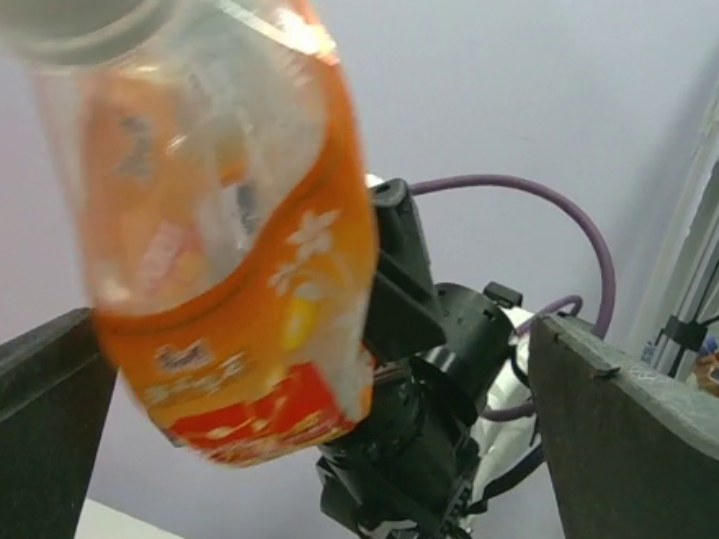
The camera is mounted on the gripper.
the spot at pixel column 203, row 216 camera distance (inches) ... 4.7
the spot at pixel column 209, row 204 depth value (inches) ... 4.7
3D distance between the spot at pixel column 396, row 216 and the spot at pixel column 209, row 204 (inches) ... 6.8
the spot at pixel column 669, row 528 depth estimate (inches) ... 3.4
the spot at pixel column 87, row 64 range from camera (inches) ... 4.1
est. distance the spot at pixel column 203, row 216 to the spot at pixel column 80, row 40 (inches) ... 1.3
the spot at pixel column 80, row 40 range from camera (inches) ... 3.9
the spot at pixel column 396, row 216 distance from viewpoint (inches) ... 11.3
